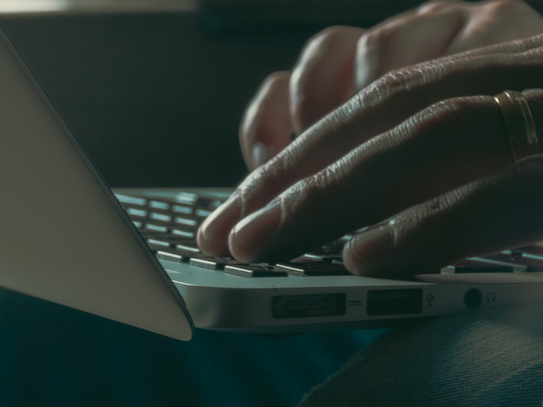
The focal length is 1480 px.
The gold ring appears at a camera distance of 17 inches.
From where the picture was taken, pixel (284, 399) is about 19 inches away.
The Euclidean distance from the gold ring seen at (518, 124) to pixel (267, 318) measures 4 inches.
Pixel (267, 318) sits 15 inches from the camera.
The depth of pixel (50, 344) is 18 inches.
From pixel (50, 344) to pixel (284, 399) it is 3 inches.
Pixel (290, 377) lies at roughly 19 inches from the camera.
